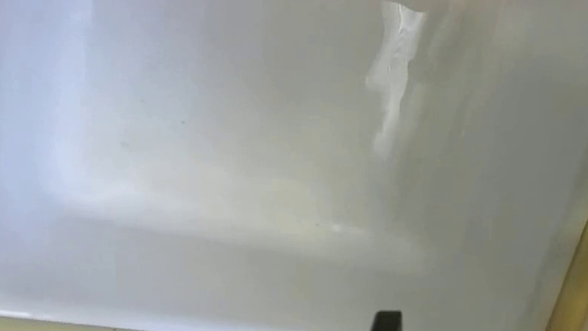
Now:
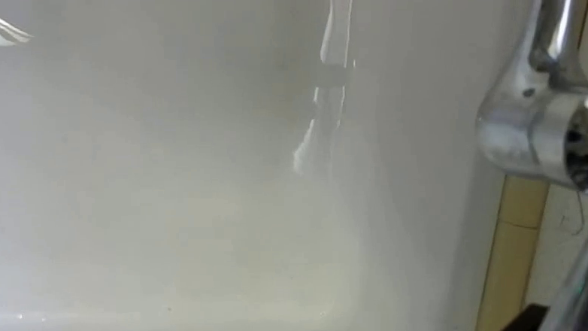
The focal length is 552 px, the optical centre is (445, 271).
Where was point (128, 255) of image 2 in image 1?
[300, 170]
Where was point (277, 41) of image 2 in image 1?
[444, 23]
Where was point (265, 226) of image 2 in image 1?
[402, 166]
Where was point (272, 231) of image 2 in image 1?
[407, 171]
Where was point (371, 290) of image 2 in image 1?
[472, 232]
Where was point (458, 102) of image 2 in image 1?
[584, 86]
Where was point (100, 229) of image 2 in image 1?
[285, 146]
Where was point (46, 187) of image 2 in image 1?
[257, 105]
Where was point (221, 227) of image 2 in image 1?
[371, 161]
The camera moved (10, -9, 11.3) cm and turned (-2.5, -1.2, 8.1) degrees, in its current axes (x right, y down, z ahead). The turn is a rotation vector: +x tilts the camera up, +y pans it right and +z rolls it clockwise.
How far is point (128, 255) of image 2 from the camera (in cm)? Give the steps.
Match in image 1: (300, 170)
Lens distortion: small
Corrected for the turn = (300, 170) rotated by (2.5, 1.2, -8.1) degrees = (297, 166)
Shift in x = 297 − 128 = 169 px
Pixels from centre = 297 − 445 = -148 px
Depth = (focal length × move right − pixels from centre × move ahead) ÷ shift = (552 × 10 − (-148) × 11.3) ÷ 169 = (5520 − (-1672.4)) ÷ 169 = 7192.4 ÷ 169 = 42.6 cm
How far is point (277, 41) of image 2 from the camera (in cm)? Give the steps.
Match in image 1: (444, 23)
Lens distortion: small
Corrected for the turn = (444, 23) rotated by (2.5, 1.2, -8.1) degrees = (418, -4)
Shift in x = 418 − 277 = 141 px
Pixels from centre = 418 − 445 = -27 px
Depth = (focal length × move right − pixels from centre × move ahead) ÷ shift = (552 × 10 − (-27) × 11.3) ÷ 141 = (5520 − (-305.1)) ÷ 141 = 5825.1 ÷ 141 = 41.3 cm
